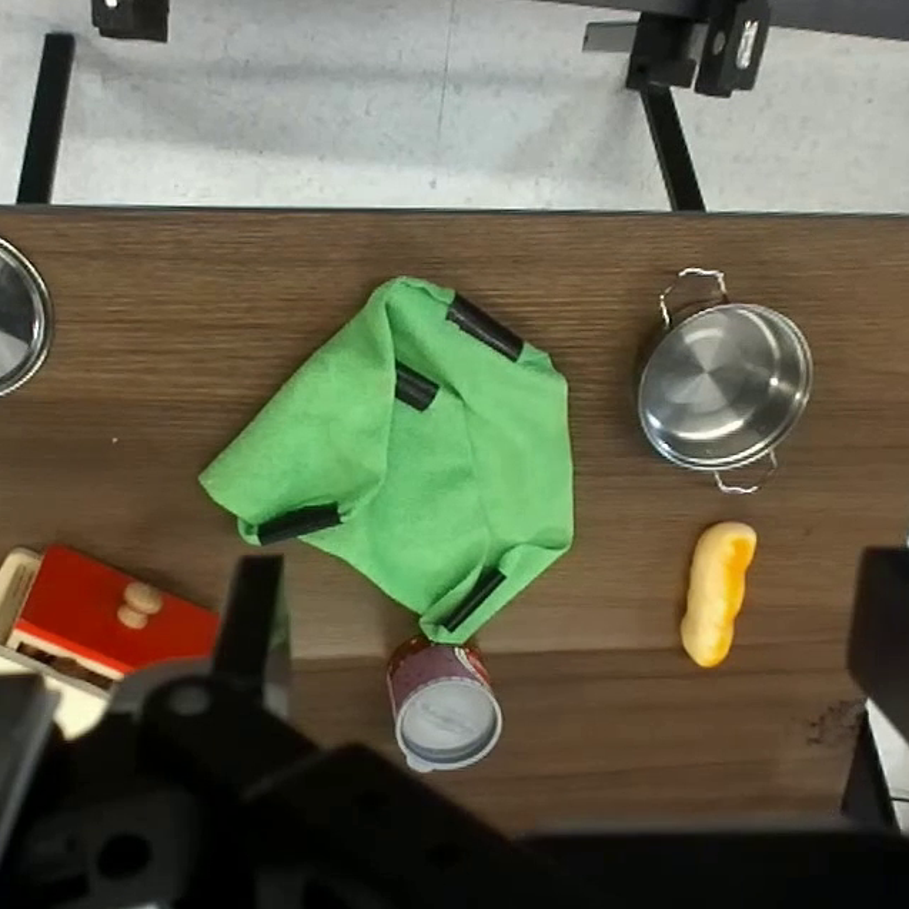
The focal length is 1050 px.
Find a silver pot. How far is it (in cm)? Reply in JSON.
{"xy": [724, 370], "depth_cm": 61.4}
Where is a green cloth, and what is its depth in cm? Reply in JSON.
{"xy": [445, 477], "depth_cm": 61.8}
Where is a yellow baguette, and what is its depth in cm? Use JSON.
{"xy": [724, 544], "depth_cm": 65.5}
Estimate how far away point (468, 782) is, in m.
0.729
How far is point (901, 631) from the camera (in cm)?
15.0
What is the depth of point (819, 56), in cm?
130.7
